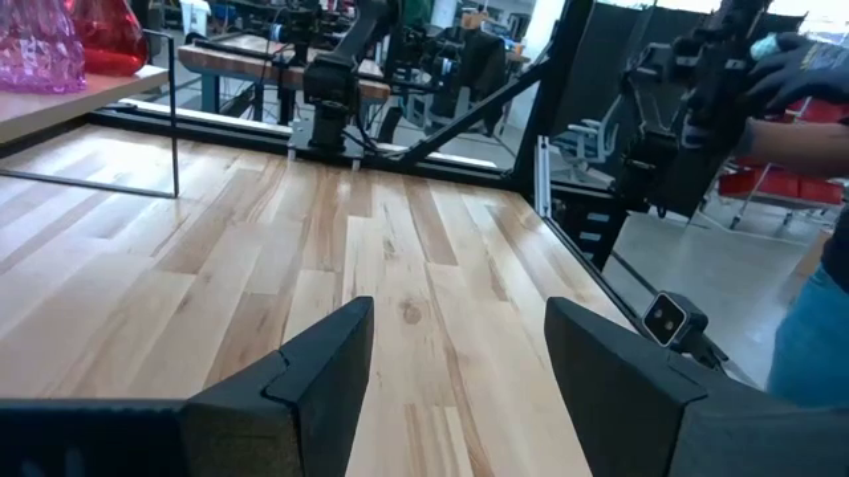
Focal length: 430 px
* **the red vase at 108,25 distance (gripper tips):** 439mm
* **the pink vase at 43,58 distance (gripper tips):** 351mm
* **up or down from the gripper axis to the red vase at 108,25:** up
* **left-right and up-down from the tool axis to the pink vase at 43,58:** 269mm left, then 74mm up
